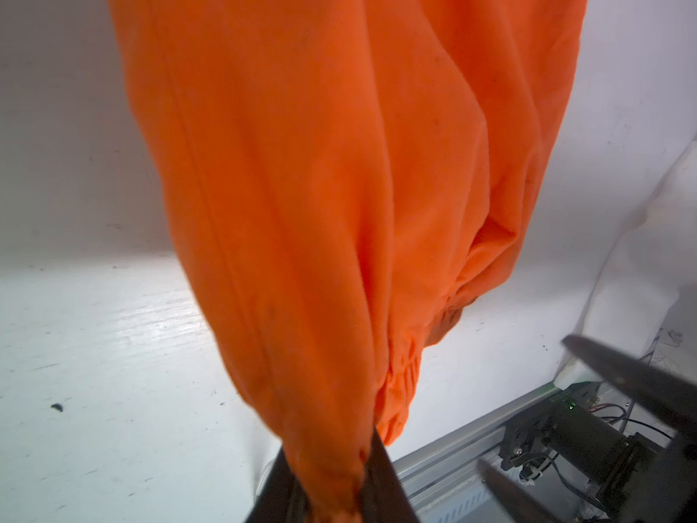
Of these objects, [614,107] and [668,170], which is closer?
[614,107]

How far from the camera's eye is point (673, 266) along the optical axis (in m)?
0.374

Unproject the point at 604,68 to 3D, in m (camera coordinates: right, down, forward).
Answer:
(0.205, -0.145, 0.242)

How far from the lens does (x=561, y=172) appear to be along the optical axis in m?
0.255

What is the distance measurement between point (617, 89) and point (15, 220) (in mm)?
407

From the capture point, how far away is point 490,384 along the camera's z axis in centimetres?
30.9

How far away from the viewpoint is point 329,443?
2.66 inches

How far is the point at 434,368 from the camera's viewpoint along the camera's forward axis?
25.2 centimetres

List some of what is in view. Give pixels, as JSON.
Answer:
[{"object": "orange shorts", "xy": [306, 203]}]

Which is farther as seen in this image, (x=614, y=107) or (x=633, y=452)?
(x=633, y=452)

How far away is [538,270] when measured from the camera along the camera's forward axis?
0.286 m

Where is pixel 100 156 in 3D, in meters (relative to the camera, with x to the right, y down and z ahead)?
(-0.096, -0.038, 0.108)

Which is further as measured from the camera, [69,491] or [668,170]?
[668,170]

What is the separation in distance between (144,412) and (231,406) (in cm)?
4.3

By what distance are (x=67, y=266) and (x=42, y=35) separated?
0.076 m

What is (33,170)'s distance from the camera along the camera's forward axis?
10.0 cm

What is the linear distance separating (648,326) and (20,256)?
0.586 metres

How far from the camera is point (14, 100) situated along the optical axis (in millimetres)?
93
